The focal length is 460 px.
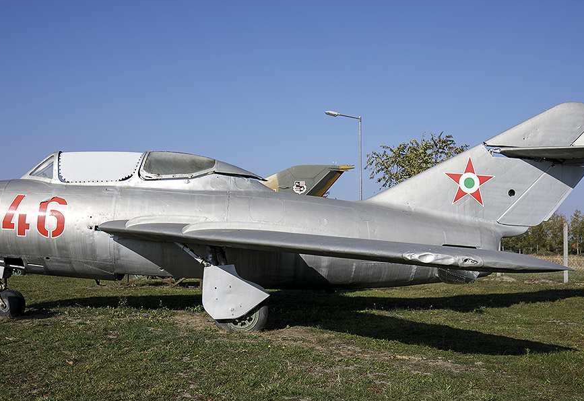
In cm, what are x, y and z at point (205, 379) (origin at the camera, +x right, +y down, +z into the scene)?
(-106, 221, 564)

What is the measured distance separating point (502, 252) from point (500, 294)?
32.0ft

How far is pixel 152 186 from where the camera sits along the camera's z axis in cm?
922

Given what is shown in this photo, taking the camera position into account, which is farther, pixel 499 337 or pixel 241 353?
pixel 499 337

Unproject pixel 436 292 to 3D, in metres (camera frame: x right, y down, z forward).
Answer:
(4.88, 3.11, 15.38)

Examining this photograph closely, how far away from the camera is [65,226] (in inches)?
344

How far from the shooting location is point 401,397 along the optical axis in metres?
5.02

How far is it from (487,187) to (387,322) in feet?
12.4

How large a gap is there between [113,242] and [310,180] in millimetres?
14533

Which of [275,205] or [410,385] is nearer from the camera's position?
[410,385]

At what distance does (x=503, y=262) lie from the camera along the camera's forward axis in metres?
5.15

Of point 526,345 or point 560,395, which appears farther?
point 526,345

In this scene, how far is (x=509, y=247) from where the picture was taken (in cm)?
5592

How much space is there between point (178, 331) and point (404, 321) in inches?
183

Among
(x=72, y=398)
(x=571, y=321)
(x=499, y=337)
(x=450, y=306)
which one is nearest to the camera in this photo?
(x=72, y=398)

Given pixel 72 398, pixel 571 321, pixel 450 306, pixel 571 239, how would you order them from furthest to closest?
pixel 571 239 → pixel 450 306 → pixel 571 321 → pixel 72 398

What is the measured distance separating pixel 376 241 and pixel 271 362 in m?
2.24

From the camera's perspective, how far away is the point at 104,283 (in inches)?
716

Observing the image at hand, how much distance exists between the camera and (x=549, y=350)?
284 inches

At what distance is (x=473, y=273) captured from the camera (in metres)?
9.42

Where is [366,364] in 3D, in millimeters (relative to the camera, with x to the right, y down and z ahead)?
(1055, 2331, 6427)

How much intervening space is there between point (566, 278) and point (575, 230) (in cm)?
5802

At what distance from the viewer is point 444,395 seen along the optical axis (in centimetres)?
508
